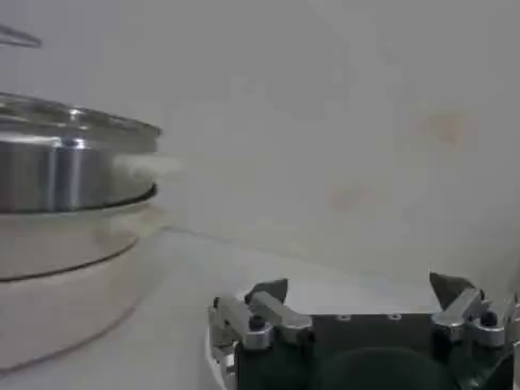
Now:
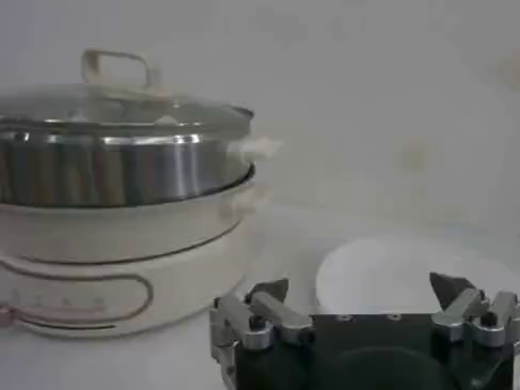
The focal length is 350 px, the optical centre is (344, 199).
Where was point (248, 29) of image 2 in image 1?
[187, 53]
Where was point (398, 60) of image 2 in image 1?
[337, 103]
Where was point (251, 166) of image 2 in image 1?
[153, 185]
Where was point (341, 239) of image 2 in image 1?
[258, 280]
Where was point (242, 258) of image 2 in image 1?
[132, 290]
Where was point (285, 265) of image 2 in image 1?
[189, 299]
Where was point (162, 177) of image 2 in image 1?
[23, 183]
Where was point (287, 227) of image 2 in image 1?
[202, 262]
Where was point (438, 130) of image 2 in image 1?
[371, 176]
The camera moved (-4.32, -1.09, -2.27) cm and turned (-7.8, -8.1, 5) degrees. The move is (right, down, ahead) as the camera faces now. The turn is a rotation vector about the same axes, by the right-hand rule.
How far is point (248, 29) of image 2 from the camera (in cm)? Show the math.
Same point in image 1: (187, 53)
Lens distortion: small
Corrected for the turn = (187, 53) rotated by (7.8, 8.1, -5) degrees = (221, 16)
Parallax in x = 221 - 248 = -27 px
Pixels from centre = 221 - 344 = -123 px
Depth = (focal length × move right - pixels from centre × move ahead) / parallax = (350 × (-4.32) - (-123) × (-2.27)) / (-27) = (-1512 - 279.21) / (-27) = -1791.21 / (-27) = 66.3 cm
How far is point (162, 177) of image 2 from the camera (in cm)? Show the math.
Same point in image 1: (23, 183)
Lens distortion: too large to triangulate
Depth by eye ≈ 31.8 cm
